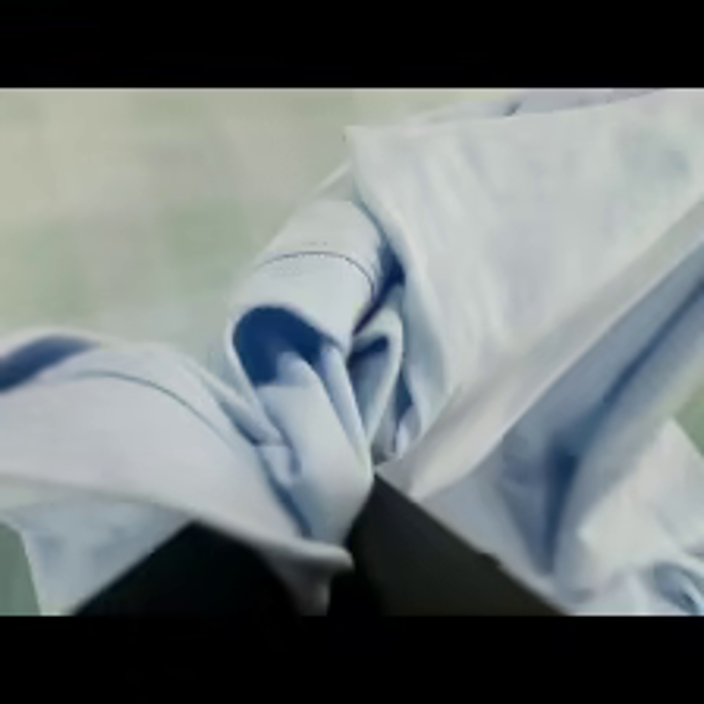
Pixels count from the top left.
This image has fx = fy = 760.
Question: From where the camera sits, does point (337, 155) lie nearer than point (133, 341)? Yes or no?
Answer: No

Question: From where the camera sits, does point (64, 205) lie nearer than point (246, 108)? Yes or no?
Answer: Yes

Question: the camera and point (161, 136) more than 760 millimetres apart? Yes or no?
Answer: No

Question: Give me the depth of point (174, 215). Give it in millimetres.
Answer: Around 322 millimetres

